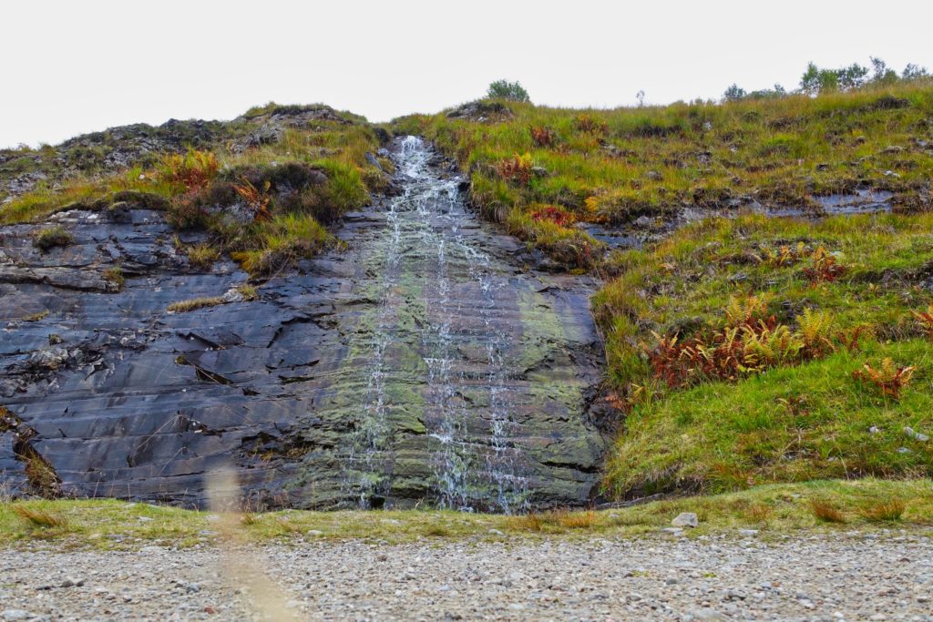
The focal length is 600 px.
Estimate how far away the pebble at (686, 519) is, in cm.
602.7
